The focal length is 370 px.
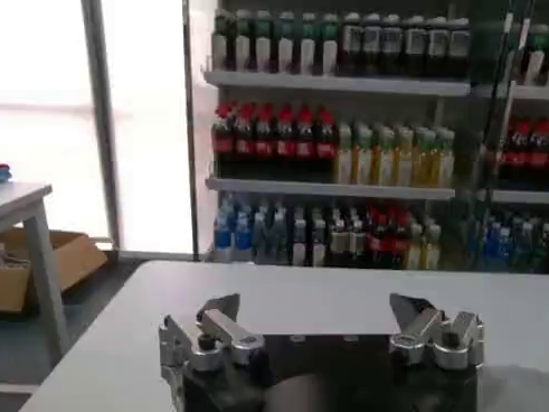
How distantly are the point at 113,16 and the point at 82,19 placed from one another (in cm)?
15.3

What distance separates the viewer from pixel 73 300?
1.830 metres

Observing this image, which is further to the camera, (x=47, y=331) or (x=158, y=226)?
(x=158, y=226)

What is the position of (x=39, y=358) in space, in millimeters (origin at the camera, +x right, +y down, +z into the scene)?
(-912, 595, 1472)

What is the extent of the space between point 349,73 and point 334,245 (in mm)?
614

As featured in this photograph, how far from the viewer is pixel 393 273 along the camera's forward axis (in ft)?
1.871

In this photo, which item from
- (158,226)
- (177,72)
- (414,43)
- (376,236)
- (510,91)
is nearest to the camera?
(510,91)

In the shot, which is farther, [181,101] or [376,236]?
[181,101]

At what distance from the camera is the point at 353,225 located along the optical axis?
1366 millimetres

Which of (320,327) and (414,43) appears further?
(414,43)

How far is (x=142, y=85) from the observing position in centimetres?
186.5

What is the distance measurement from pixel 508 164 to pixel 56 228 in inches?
89.56

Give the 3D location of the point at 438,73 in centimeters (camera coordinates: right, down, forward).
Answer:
(57.2, -46.0, 125.1)

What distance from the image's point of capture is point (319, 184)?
1.289 meters

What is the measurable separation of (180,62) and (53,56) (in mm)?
630

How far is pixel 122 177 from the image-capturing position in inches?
79.56

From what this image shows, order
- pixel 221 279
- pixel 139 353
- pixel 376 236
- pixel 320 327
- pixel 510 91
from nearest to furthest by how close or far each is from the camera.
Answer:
pixel 139 353
pixel 320 327
pixel 221 279
pixel 510 91
pixel 376 236

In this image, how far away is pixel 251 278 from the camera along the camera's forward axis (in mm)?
553

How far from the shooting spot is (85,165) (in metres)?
2.027

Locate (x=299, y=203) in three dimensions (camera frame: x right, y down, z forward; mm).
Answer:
(106, -11, 1551)

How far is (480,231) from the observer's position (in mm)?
1204

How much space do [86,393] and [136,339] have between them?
0.259 ft

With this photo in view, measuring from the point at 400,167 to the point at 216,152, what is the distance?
2.154 feet
